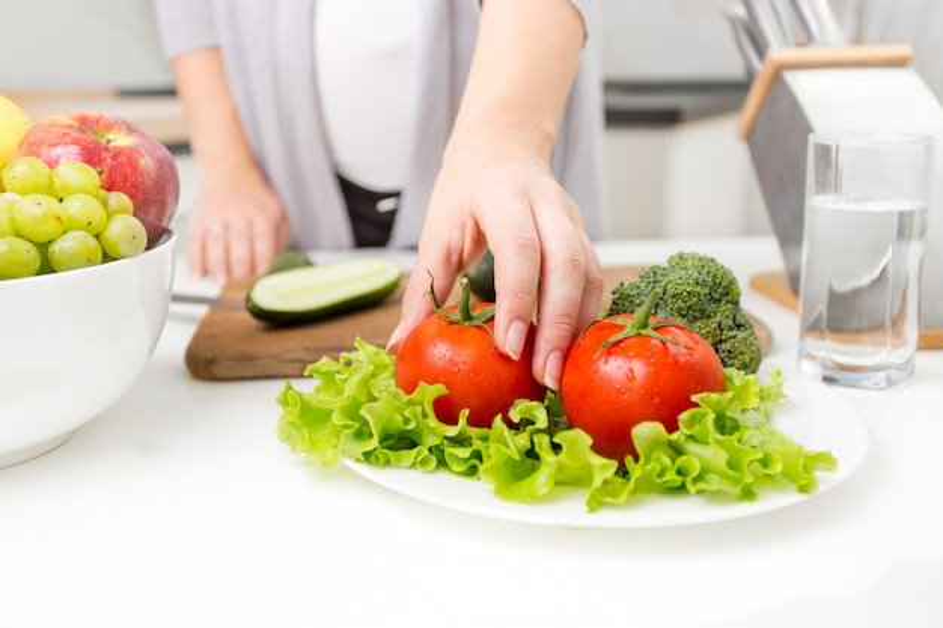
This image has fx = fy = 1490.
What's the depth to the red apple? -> Somewhere near 743 millimetres.
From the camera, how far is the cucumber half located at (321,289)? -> It's 971 millimetres away.
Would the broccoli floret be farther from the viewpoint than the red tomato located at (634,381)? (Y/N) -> Y.
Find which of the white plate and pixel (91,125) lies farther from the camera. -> The farther one is pixel (91,125).
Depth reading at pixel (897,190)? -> 828 millimetres, roughly.
